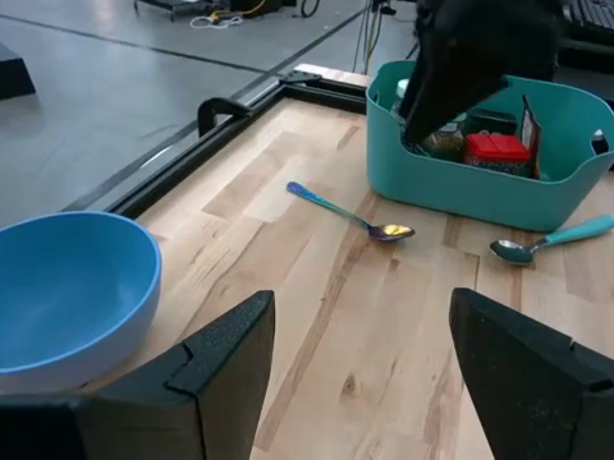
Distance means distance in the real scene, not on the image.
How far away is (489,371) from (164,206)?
444mm

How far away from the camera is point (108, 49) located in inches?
144.56

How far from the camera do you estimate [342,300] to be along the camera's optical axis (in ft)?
1.237

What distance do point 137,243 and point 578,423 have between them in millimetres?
328

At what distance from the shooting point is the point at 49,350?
316 millimetres

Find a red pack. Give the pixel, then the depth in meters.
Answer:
(496, 148), 0.446 meters

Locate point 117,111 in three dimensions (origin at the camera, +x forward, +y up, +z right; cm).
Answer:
(279.4, 78.1, -125.1)

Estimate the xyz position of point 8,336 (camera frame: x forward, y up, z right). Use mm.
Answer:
(313, -79, -220)

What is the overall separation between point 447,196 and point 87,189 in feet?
6.831

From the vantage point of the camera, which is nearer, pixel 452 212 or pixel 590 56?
pixel 452 212

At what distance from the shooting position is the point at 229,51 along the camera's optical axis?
12.349 feet

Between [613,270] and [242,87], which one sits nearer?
[613,270]

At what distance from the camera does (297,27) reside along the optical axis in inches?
173.89

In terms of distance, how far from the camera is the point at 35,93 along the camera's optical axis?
9.650ft

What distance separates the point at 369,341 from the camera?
0.342 meters

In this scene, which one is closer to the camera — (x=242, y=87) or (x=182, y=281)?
(x=182, y=281)

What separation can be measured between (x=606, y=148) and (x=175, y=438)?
1.773 feet

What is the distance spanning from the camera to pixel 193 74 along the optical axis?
3.313m
